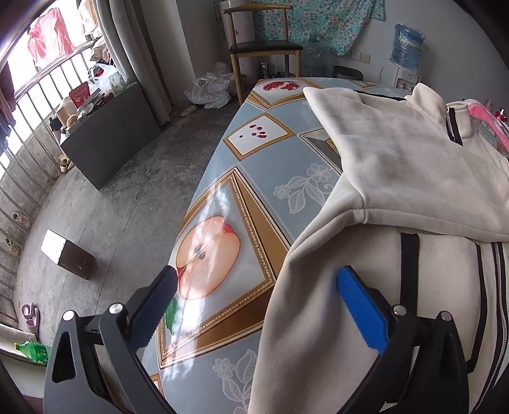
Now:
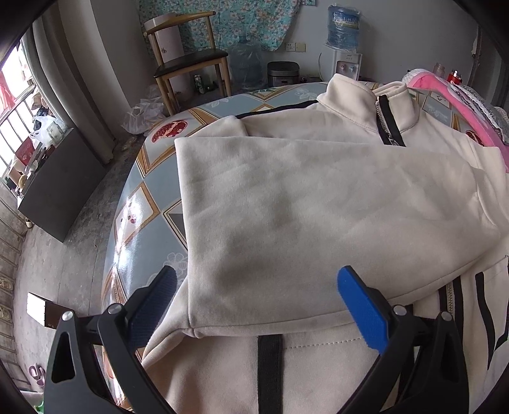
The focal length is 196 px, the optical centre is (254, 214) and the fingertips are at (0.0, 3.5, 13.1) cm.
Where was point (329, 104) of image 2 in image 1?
[414, 103]
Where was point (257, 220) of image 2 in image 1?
[389, 154]
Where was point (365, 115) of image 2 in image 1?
[439, 118]
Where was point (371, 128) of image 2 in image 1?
[443, 129]
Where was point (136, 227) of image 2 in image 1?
[266, 141]
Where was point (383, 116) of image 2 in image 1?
[450, 124]
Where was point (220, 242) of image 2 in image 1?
[372, 155]
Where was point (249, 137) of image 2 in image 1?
[367, 105]
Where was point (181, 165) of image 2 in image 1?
[318, 104]
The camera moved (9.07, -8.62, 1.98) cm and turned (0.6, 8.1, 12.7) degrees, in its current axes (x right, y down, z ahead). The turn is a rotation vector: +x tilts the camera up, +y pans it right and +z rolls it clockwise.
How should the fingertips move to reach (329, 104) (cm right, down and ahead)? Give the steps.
Match in image 1: (414, 103)
Lens distortion: too large to triangulate
Depth by eye ≈ 22.1 cm
Right of the camera ≈ 10.0 cm
Down from the camera ≈ -14.9 cm
From the fingertips = (right, down, depth) − fingertips = (10.0, -14.9, 22.1) − (0.0, 3.5, 13.1) = (10.0, -18.4, 9.0) cm
Between the fingers? no
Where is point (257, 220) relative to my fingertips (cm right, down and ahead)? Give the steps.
Match in image 1: (389, 154)
Lens distortion: too large to triangulate
Depth by eye ≈ 14.5 cm
Right of the camera = (x − centre x) × depth / focal length = (257 − 254) × 14.5 / 196 = 0.2 cm
Down from the camera = (y − centre y) × depth / focal length = (220 − 214) × 14.5 / 196 = 0.4 cm
From the fingertips = (right, down, depth) − fingertips = (0.2, 0.4, 14.5) − (0.0, 3.5, 13.1) = (0.2, -3.1, 1.4) cm
Between the fingers? no
